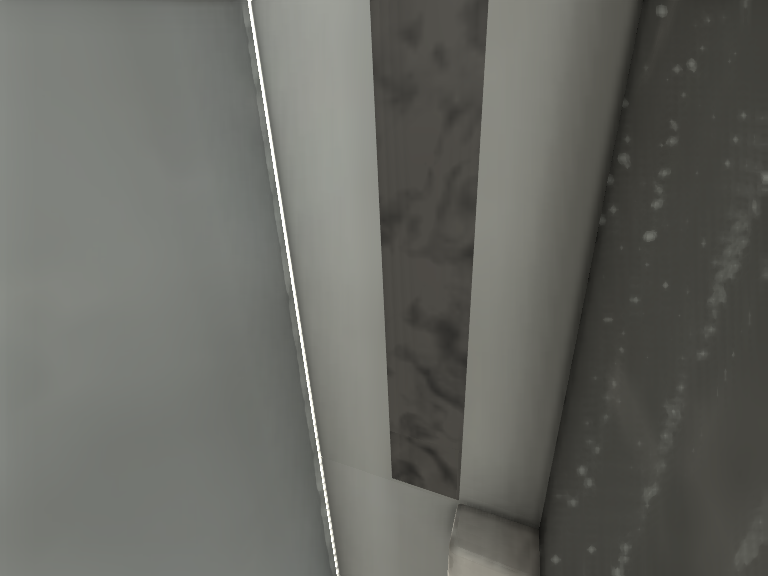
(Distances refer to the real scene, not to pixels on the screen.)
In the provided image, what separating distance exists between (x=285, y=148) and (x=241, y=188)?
33 mm

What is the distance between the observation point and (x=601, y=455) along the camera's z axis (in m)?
0.098

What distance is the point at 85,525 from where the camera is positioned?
11.6 cm

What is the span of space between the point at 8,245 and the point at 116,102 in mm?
56

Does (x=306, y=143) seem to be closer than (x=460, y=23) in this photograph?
No

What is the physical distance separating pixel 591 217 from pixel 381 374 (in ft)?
0.459

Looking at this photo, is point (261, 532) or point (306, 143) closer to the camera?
point (306, 143)

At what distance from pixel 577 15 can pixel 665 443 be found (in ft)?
0.445

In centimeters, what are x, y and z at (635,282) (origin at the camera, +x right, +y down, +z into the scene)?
(6.6, -0.1, 8.6)

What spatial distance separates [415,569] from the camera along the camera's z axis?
0.266 metres

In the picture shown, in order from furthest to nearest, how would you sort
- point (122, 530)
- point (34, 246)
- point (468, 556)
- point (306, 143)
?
point (468, 556)
point (306, 143)
point (122, 530)
point (34, 246)

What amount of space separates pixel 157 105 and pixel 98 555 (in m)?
0.168

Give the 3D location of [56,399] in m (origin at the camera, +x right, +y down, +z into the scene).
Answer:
(-0.104, 0.035, 0.104)

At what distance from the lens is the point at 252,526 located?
0.197 metres

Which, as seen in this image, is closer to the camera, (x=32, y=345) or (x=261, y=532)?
(x=32, y=345)

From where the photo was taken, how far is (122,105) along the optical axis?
11.3 centimetres

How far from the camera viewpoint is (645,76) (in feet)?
0.316

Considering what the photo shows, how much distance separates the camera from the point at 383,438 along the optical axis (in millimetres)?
226

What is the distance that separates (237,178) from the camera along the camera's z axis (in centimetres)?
16.1

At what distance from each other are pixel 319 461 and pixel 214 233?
0.201m

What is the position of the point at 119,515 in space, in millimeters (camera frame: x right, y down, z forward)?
(-101, 87, 126)

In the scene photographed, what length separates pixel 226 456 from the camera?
0.567ft

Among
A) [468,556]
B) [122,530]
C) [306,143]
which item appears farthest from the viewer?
[468,556]
